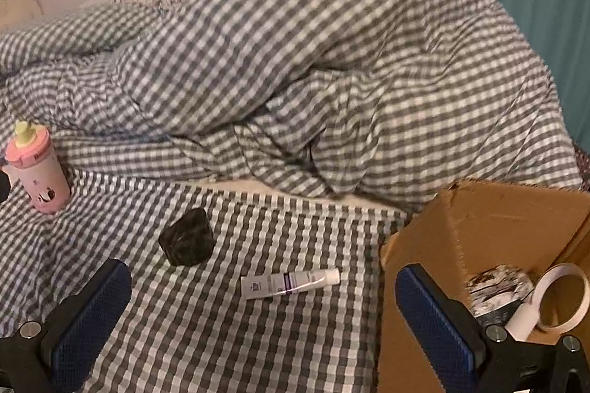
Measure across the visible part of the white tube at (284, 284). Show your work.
Physical size: about 11.7 cm
Endpoints: (240, 288), (340, 279)
Size in pixels = sqrt((340 - 240)^2 + (288 - 279)^2) = 100 px
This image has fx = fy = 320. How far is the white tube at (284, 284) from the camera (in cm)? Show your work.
Depth = focal length * physical size / size in pixels = 320 * 11.7 / 100 = 37.4 cm
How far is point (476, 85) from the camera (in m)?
0.344
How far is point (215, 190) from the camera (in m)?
0.497
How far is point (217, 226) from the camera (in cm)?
43.4
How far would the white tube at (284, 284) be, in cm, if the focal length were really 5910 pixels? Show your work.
Depth = focal length * physical size / size in pixels = 5910 * 11.7 / 100 = 691.5 cm
